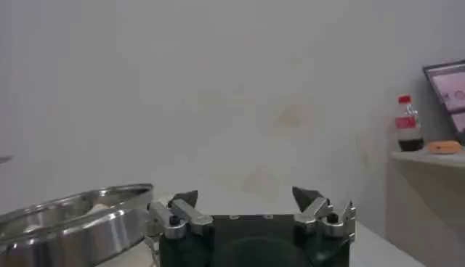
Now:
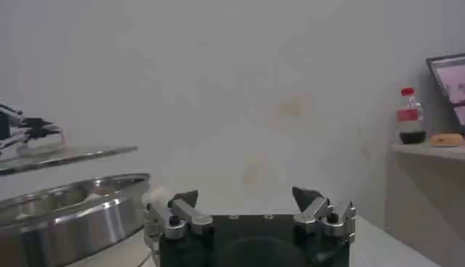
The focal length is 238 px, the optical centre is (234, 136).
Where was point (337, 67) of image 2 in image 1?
[335, 76]
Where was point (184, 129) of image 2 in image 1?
[186, 139]
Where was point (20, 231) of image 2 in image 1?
[29, 243]
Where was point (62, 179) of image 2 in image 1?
[68, 189]
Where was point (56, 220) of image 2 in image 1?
[64, 232]
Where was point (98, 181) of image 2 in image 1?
[103, 192]
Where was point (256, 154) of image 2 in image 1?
[257, 163]
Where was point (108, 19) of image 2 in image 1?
[112, 34]
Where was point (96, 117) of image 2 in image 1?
[100, 128]
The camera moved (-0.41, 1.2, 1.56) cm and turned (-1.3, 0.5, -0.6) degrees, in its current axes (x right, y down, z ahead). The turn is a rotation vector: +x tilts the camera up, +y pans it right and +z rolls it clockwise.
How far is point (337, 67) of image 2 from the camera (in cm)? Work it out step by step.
Same point in image 1: (335, 76)
Lens distortion: small
With the camera's turn undone = (335, 76) rotated by (1.3, -0.5, 0.6) degrees = (334, 72)
Parallax in y = 72 − 67 = 5 px, too small to triangulate
Depth ≈ 73.8 cm
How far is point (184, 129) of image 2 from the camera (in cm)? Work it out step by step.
Same point in image 1: (186, 139)
Lens distortion: small
With the camera's turn undone = (186, 139) rotated by (1.3, -0.5, 0.6) degrees = (184, 133)
Parallax in y = 133 − 129 = 4 px, too small to triangulate
Depth ≈ 69.1 cm
